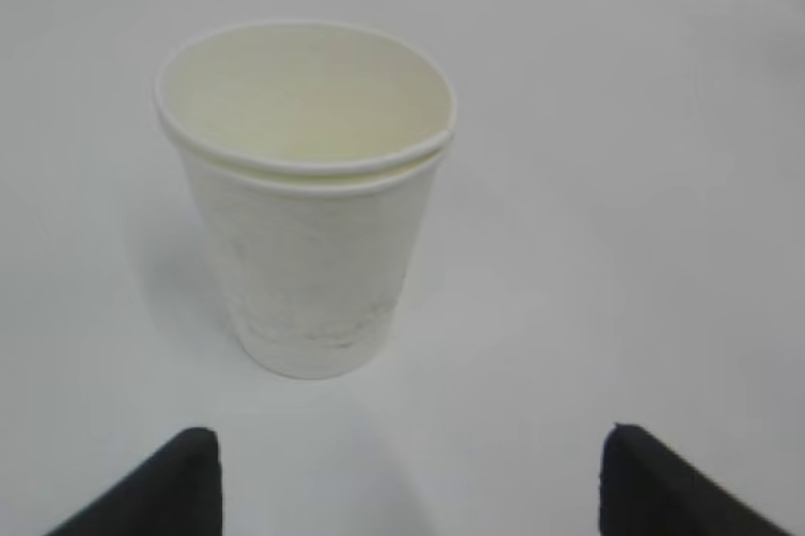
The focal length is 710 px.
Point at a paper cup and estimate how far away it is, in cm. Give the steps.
Position in the image: (307, 127)
Opposite edges: (277, 21), (386, 331)
Size in the image = √((386 − 277)² + (331 − 21)²) = 329 px
True size ≈ 9.7 cm
Depth = focal length × true size ÷ size in the image = 710 × 9.7 ÷ 329 = 20.9 cm
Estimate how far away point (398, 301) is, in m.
0.254
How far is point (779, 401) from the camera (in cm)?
23.3
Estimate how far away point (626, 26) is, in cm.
40.9
